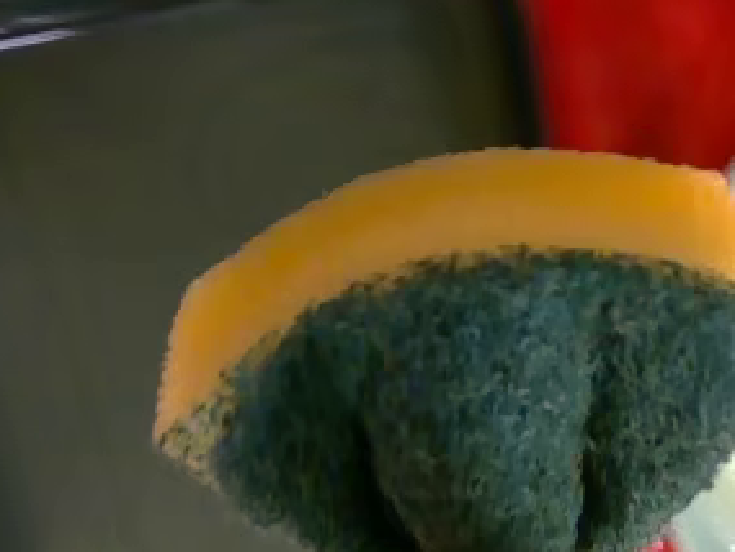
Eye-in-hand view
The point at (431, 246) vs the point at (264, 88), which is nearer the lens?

point at (431, 246)

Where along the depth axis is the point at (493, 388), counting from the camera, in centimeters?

6.6

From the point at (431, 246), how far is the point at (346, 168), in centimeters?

15.1

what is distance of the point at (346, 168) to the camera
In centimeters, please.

21.4

